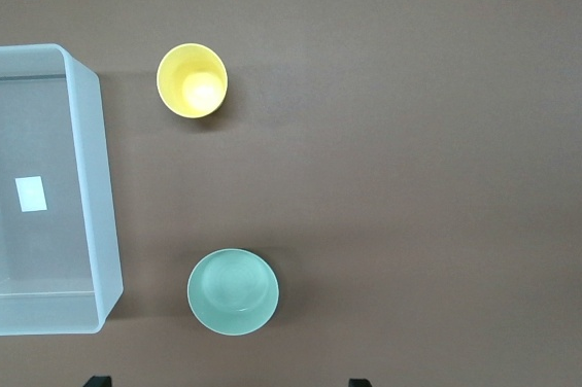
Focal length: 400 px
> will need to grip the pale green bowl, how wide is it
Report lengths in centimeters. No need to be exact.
12
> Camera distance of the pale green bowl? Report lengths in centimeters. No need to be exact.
57
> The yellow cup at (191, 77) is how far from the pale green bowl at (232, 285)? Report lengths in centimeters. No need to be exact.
28
